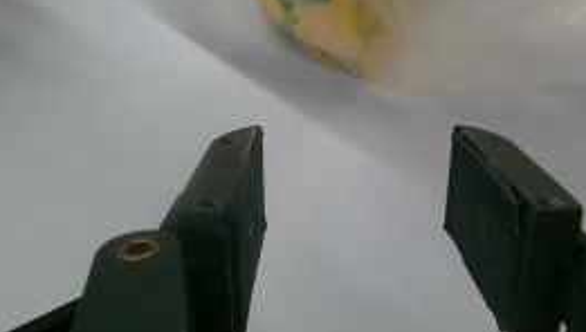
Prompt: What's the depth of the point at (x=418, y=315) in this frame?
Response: I'd say 17.7 centimetres.

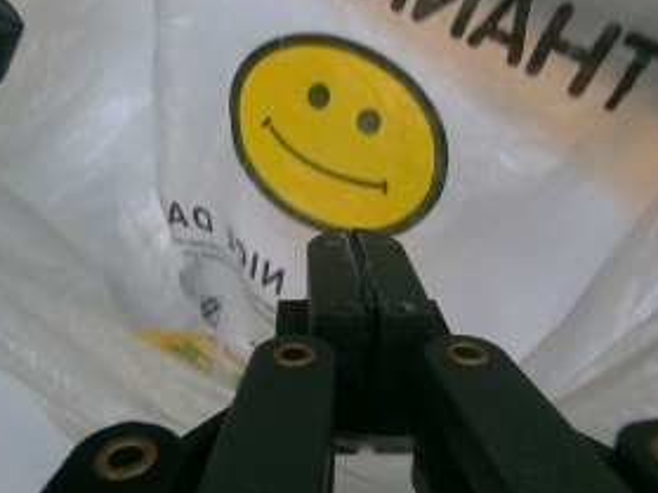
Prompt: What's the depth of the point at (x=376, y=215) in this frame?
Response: I'd say 25.3 centimetres.

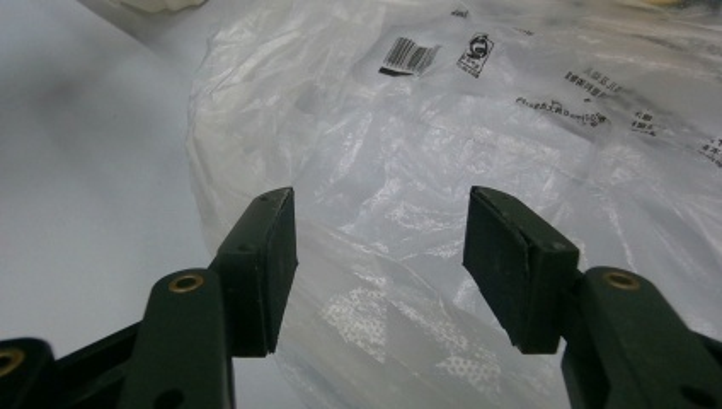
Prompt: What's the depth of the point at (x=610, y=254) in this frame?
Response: I'd say 14.5 centimetres.

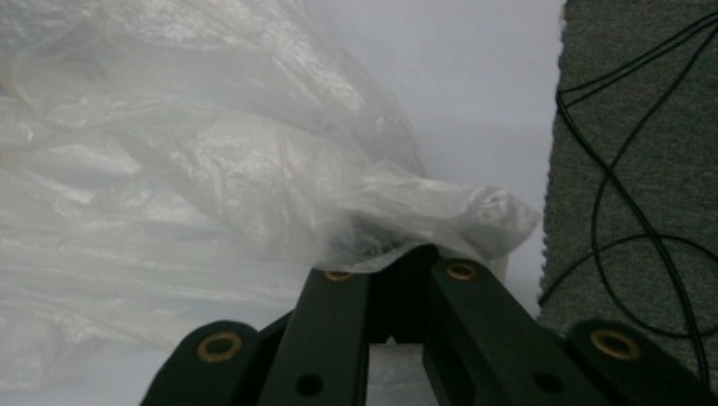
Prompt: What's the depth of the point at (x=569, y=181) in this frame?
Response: I'd say 89.7 centimetres.

